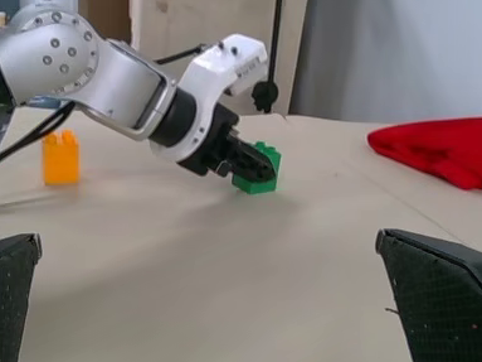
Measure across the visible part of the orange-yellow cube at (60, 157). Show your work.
Real size: about 3.3 cm
Edges: (42, 157), (79, 157)
Size in pixels = 79 - 42 = 37 px
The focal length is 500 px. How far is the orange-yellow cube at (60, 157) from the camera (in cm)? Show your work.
Depth = focal length * real size / size in pixels = 500 * 3.3 / 37 = 44.6 cm
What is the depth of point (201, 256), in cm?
35.4
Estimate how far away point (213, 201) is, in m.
0.449
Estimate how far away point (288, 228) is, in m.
0.410
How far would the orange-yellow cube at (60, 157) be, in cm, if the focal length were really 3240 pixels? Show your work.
Depth = focal length * real size / size in pixels = 3240 * 3.3 / 37 = 289.0 cm
